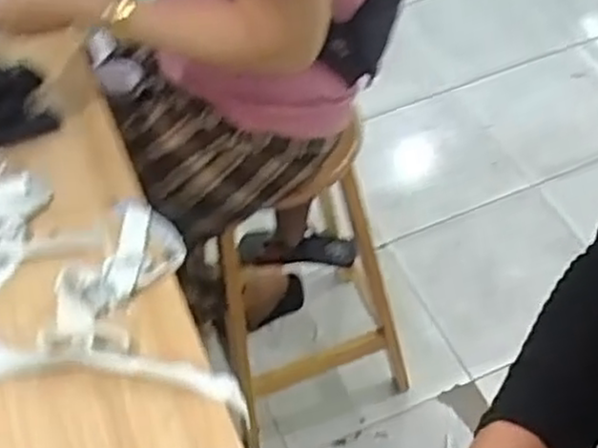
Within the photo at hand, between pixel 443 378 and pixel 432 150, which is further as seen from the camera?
pixel 432 150

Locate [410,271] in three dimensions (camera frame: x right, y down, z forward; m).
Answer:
(0.263, 0.112, 1.721)

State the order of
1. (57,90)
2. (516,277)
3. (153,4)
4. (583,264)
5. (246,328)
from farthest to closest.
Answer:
1. (516,277)
2. (246,328)
3. (57,90)
4. (153,4)
5. (583,264)

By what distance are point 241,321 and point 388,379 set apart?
379 millimetres

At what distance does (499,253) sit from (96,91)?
1.10m

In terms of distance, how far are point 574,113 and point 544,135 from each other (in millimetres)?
113

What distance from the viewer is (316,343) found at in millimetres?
1674

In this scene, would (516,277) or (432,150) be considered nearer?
(516,277)

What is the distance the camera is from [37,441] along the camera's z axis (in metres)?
0.60

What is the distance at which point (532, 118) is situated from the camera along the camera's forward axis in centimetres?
206.0

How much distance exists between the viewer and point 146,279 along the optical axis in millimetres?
704

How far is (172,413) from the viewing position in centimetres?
62.6

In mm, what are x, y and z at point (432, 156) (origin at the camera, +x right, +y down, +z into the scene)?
(358, -176, 1988)

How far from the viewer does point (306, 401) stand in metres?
1.52

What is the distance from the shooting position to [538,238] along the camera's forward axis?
5.719 ft

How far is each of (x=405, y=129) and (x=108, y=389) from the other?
1.49 metres

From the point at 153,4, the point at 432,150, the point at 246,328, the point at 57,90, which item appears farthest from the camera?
the point at 432,150

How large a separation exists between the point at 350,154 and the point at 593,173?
1.03 metres

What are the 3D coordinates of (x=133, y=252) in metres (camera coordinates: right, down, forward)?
(-0.161, 0.029, 0.728)

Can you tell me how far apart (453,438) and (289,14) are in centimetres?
97.0

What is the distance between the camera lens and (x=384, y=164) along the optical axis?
1.96 metres

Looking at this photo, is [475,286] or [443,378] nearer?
[443,378]

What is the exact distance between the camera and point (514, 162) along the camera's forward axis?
2015 mm
